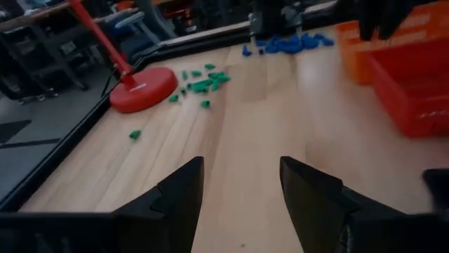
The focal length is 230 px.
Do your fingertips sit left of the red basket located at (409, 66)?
yes
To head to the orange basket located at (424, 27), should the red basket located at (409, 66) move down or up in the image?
up
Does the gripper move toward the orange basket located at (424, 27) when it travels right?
yes
